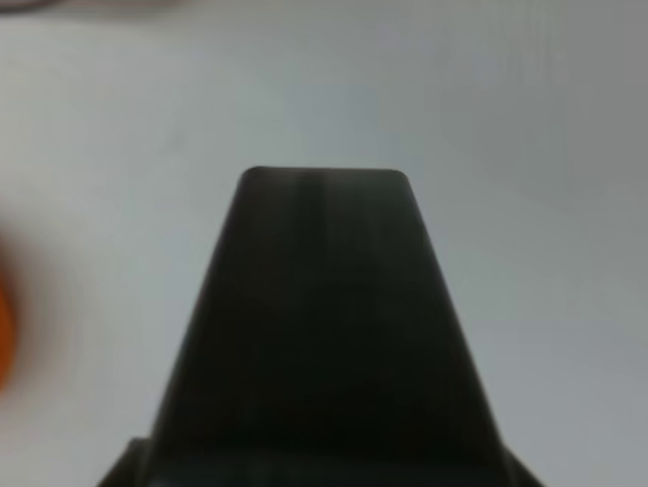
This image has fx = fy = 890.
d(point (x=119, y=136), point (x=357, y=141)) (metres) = 0.082
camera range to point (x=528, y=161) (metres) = 0.307
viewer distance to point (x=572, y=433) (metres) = 0.323
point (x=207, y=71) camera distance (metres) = 0.303
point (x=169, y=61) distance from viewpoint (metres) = 0.302
